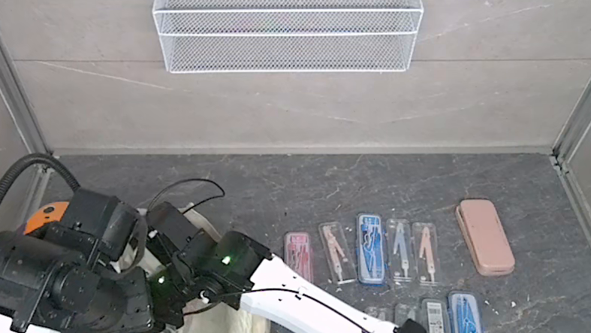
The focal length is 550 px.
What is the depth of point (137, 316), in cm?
59.1
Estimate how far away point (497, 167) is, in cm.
121.1
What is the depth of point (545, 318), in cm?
97.9
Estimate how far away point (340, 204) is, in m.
1.142
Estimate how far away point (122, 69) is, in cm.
109.9
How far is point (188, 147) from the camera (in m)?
1.258
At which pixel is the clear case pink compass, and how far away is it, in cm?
(342, 264), 102.8 cm
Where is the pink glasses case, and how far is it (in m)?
(486, 237), 1.063 m
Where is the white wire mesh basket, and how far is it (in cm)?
(192, 12), 92.5 cm
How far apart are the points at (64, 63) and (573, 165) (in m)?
1.138
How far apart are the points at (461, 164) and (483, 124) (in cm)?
10.2
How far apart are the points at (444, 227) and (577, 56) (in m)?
0.425
